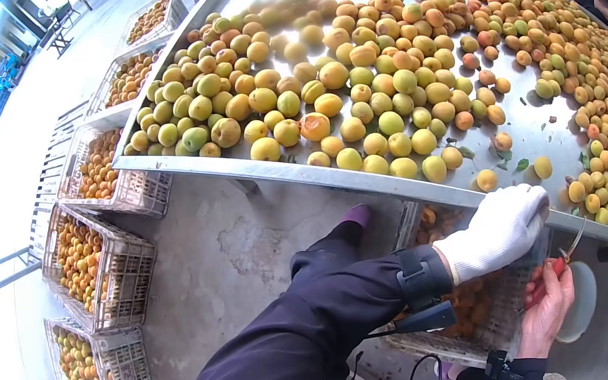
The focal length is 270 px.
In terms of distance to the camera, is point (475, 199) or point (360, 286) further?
point (475, 199)

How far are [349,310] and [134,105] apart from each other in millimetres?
592

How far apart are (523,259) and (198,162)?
0.753 m

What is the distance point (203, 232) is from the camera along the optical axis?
2.840 ft

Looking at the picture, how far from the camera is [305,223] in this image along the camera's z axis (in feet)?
2.635

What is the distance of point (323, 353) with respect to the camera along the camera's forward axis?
21.9cm

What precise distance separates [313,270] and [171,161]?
0.992ft

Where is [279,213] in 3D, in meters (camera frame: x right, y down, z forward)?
(-0.076, 0.073, 0.832)

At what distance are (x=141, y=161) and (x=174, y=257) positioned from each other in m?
0.544

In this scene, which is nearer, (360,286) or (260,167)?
(360,286)

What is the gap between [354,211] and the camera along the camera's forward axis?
2.504ft

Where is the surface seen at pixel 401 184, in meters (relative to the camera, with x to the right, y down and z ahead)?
(0.127, -0.009, 0.333)

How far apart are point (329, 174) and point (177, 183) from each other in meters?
0.790

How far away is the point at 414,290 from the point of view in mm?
242

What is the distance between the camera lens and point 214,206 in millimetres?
877

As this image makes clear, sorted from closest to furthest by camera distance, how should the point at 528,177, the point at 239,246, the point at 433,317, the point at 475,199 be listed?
the point at 433,317 → the point at 475,199 → the point at 528,177 → the point at 239,246

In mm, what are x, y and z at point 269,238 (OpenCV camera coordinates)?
(-110, 148, 814)

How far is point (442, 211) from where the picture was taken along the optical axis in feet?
2.193

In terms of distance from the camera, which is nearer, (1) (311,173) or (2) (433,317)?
(2) (433,317)

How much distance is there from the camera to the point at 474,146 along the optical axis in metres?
0.382

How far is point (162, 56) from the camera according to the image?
51.6 centimetres

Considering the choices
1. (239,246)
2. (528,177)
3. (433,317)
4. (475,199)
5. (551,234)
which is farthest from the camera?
(239,246)

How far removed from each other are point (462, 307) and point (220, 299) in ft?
2.449
